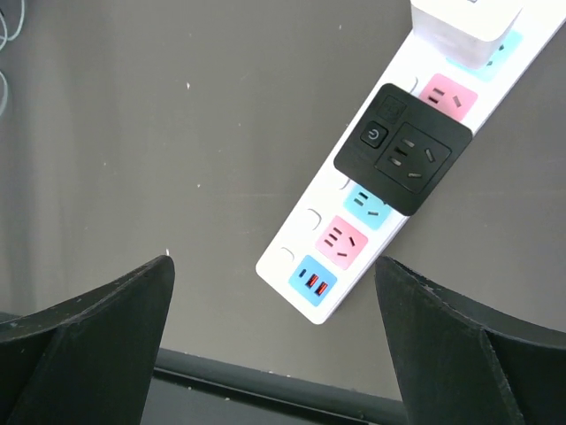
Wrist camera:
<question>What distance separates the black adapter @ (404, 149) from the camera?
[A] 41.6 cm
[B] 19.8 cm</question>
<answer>B</answer>
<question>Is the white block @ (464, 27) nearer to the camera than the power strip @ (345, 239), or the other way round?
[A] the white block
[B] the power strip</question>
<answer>A</answer>
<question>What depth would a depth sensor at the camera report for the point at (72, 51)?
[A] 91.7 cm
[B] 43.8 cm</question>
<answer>B</answer>
